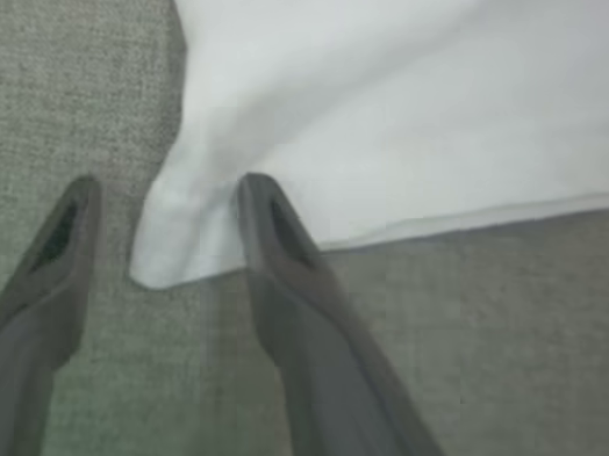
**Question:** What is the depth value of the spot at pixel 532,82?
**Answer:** The spot at pixel 532,82 sits about 13.4 centimetres away.

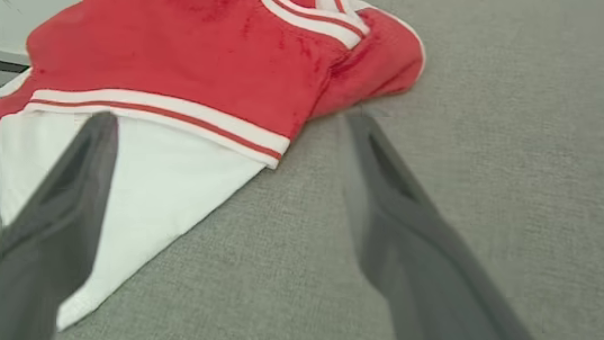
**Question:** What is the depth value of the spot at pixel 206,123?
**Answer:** The spot at pixel 206,123 sits about 28.7 centimetres away.

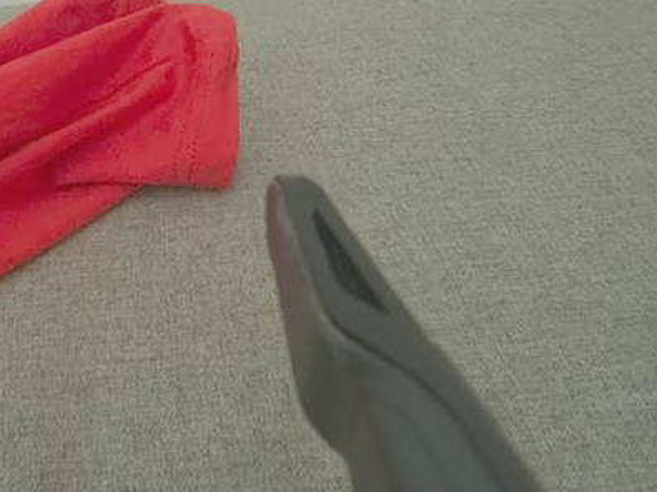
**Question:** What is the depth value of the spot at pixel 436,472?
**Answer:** The spot at pixel 436,472 sits about 7.6 centimetres away.

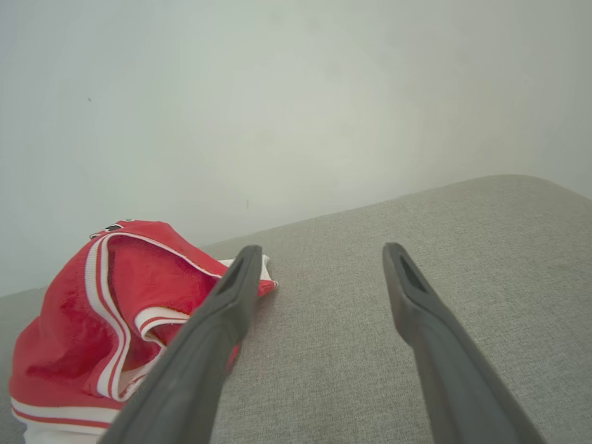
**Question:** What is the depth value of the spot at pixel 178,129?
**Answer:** The spot at pixel 178,129 sits about 57.4 centimetres away.

